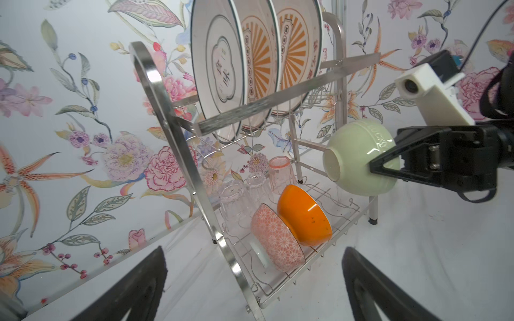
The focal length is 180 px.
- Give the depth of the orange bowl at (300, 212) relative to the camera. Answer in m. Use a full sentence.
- The orange bowl at (300, 212) lies at roughly 0.303 meters from the camera.
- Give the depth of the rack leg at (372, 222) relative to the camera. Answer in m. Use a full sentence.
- The rack leg at (372, 222) lies at roughly 0.407 meters from the camera.
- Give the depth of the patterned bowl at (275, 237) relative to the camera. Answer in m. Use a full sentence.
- The patterned bowl at (275, 237) lies at roughly 0.275 meters from the camera.
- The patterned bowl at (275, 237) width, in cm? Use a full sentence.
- The true width of the patterned bowl at (275, 237) is 4.8 centimeters.
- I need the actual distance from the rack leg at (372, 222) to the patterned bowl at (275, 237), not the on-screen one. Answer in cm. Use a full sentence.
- The distance separating the rack leg at (372, 222) and the patterned bowl at (275, 237) is roughly 26.9 centimeters.
